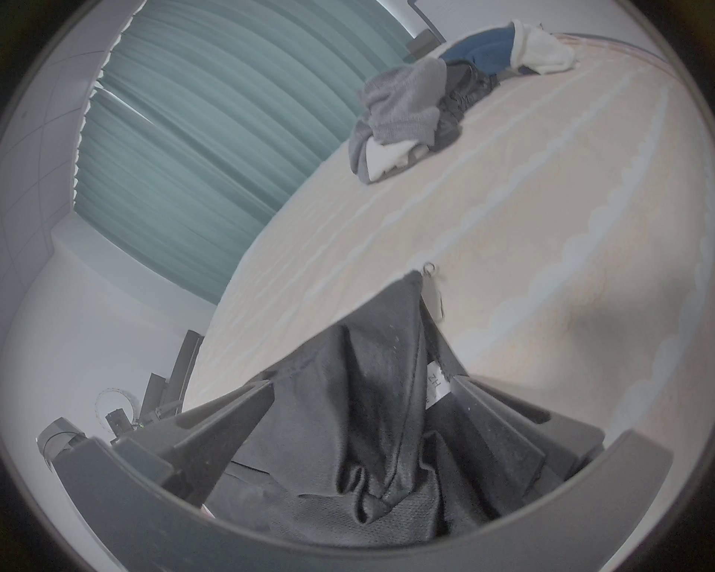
Q1. What's the range from the camera to the surface at (420, 238)? Report lengths in millimetres. Reply in plain English.
A1. Estimated at 161 millimetres.

Q2. What's the range from the camera to the surface at (359, 438)? Report lengths in millimetres. Reply in plain English.
A2. Estimated at 91 millimetres.

Q3. What's the range from the camera to the surface at (368, 172)? Report lengths in millimetres. Reply in plain English.
A3. Estimated at 278 millimetres.

Q4. What's the range from the camera to the surface at (310, 282)? Report lengths in millimetres. Reply in plain English.
A4. Estimated at 264 millimetres.

Q5. What's the range from the camera to the surface at (291, 310)? Report lengths in millimetres. Reply in plain English.
A5. Estimated at 266 millimetres.

